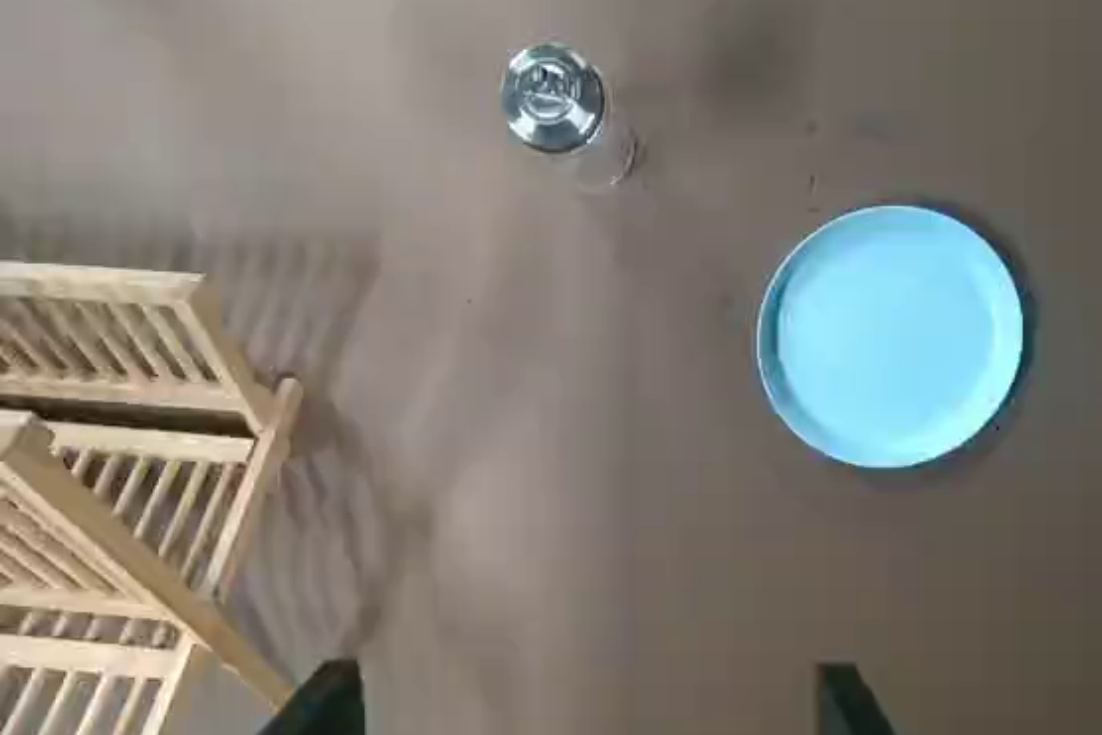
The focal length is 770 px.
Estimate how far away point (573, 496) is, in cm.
59.4
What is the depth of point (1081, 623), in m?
0.581
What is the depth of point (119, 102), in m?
0.564
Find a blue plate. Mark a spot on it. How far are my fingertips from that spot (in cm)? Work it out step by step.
Where the fingertips would meet: at (594, 670), depth ≈ 15.6 cm
Blue plate: at (892, 314), depth ≈ 55.6 cm
Ahead = object depth - fingertip depth = 55.6 - 15.6 = 40.0 cm
Right of the fingertips ≈ 19.4 cm
Down from the fingertips ≈ -11.8 cm
Distance = √(ahead² + right² + down²) = √(40.0² + 19.4² + (-11.8)²) = 46.0 cm
